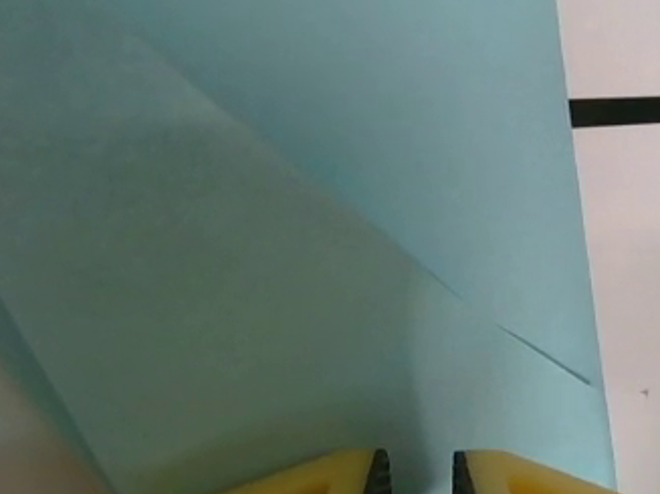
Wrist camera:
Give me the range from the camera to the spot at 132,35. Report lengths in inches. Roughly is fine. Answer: Roughly 3 in.
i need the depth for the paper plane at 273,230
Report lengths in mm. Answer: Approximately 88 mm.
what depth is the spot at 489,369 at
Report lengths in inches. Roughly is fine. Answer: The camera is 4 in from the spot at 489,369.
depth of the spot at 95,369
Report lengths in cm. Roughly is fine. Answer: That's 8 cm.
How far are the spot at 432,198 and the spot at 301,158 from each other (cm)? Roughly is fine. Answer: 2 cm or so.
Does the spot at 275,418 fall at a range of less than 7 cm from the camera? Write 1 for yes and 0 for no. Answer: 0
